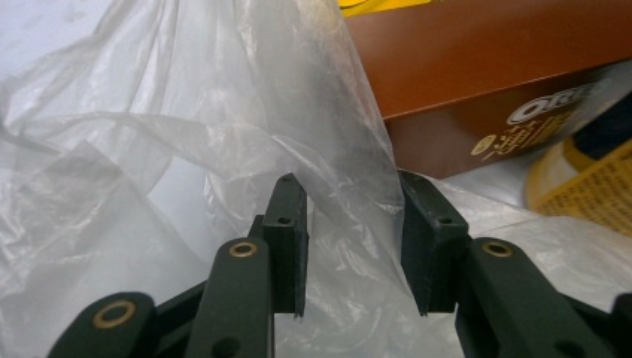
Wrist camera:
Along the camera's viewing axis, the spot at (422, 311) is 3.2 in out.
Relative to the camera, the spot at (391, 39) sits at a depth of 3.8 in.
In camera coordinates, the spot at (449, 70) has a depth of 3.7 in.
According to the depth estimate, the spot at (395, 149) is 3.6 in from the camera.
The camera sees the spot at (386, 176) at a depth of 3.5 in.
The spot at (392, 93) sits 3.4 in from the camera.
